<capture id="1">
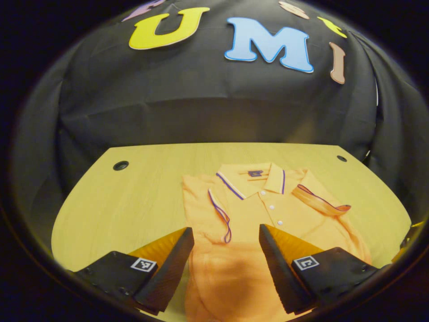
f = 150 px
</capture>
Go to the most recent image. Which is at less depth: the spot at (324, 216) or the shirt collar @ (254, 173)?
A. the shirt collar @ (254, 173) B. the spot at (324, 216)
B.
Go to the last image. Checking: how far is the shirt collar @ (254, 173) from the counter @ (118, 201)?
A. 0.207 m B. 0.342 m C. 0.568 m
B.
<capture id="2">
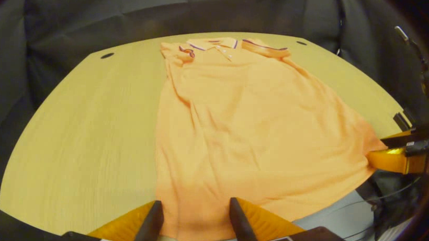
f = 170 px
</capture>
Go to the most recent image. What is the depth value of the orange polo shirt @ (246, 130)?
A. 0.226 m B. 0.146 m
A.
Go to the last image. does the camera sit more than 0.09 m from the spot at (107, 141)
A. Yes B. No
A.
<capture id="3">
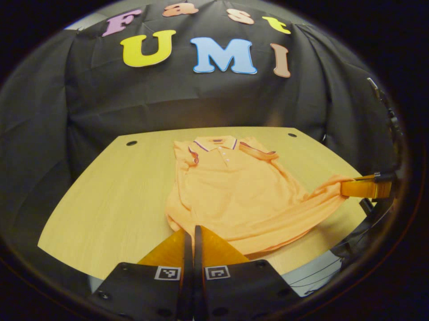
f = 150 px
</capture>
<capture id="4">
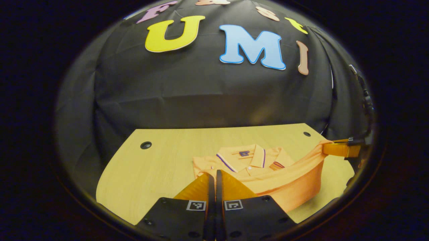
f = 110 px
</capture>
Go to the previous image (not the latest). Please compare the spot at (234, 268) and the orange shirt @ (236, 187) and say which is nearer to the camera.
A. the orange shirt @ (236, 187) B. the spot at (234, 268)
B.
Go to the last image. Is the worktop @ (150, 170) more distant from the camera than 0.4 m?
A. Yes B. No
B.
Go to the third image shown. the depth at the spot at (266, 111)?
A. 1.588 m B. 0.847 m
B.
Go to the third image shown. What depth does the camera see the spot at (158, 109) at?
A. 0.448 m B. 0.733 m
B.
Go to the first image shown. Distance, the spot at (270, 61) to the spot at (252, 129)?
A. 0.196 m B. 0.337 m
B.
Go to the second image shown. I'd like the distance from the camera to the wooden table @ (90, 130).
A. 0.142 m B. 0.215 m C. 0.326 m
B.
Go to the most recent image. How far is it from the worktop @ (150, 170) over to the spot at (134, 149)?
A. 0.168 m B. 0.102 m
A.
